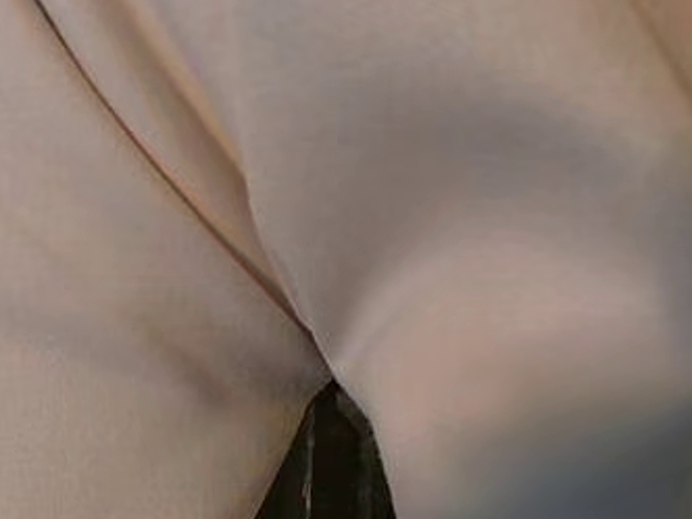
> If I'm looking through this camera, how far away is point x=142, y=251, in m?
Somewhere near 0.093 metres.
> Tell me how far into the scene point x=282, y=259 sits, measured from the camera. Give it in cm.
The camera is 8.1 centimetres from point x=282, y=259.
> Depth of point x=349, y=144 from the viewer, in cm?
Estimated at 6.7 centimetres.
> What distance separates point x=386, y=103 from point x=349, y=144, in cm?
0.5 centimetres
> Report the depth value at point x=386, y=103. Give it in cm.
6.4 centimetres.
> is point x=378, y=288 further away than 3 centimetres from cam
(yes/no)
yes
